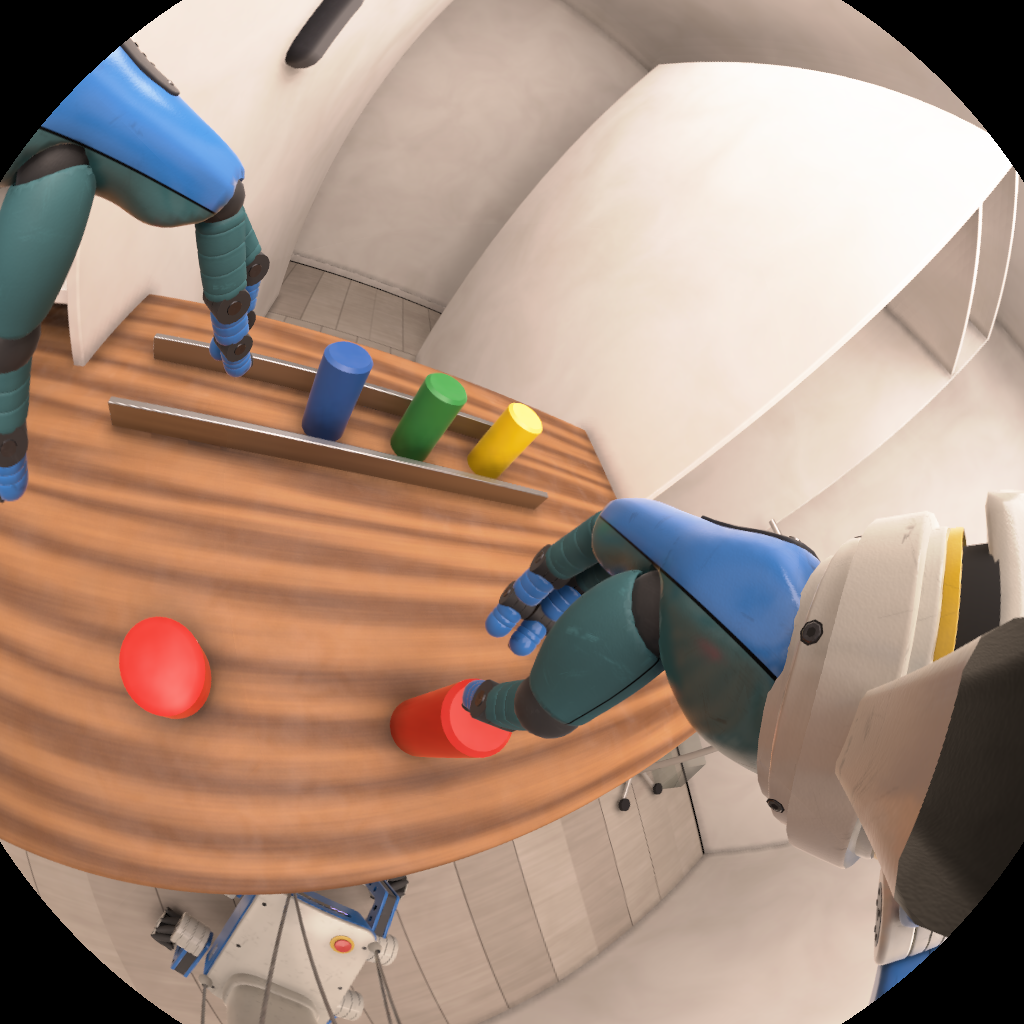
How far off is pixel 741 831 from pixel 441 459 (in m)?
2.18

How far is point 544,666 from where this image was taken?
3.61 inches

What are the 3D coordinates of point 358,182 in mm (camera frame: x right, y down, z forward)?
(-1005, -2156, 1562)

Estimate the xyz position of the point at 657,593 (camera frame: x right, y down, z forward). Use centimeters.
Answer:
(3.3, 1.9, 7.8)

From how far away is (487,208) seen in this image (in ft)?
6.45

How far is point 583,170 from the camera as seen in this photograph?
1.01 metres

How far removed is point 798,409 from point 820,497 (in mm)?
447

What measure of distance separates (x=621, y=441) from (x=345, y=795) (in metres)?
0.77

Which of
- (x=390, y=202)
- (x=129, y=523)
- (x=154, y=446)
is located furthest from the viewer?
(x=390, y=202)

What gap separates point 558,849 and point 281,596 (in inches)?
52.94

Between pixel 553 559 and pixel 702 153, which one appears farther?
pixel 702 153

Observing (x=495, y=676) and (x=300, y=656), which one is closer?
(x=300, y=656)

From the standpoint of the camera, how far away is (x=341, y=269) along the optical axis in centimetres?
206.1

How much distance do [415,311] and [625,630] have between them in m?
2.87

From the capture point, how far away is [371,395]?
44.7 cm

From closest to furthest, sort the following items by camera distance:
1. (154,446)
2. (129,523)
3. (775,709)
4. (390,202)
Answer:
(775,709) → (129,523) → (154,446) → (390,202)

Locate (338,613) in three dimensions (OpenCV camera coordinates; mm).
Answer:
(-158, 92, 300)

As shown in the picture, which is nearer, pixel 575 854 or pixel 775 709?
pixel 775 709

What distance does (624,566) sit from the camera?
0.10 metres

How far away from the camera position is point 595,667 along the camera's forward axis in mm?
81

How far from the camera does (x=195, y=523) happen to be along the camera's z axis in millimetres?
248

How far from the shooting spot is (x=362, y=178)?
5.072 feet

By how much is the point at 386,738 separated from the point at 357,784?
5.0 cm
